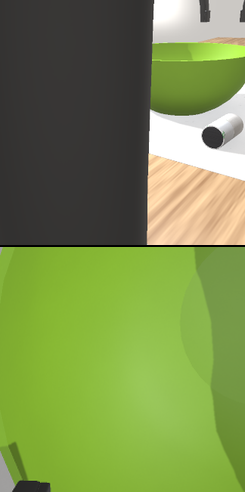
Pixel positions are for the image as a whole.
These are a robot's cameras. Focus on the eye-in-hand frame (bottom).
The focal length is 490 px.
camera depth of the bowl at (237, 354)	217 mm
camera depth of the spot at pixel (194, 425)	224 mm
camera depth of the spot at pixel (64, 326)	181 mm
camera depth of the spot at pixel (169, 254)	200 mm
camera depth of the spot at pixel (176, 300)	210 mm
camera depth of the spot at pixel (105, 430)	201 mm
